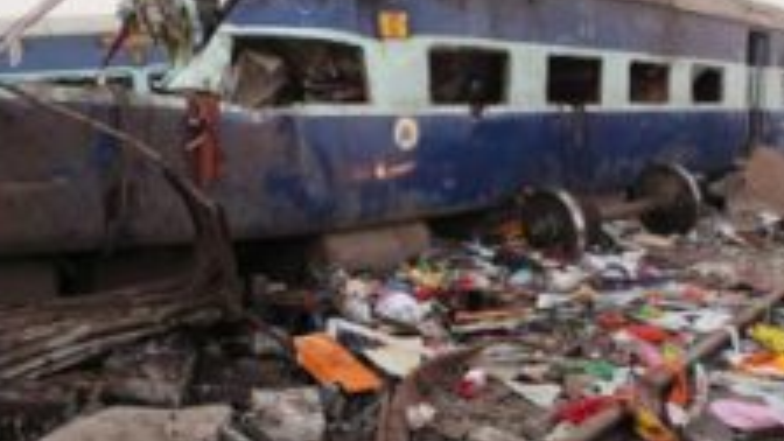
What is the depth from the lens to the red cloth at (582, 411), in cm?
486.3
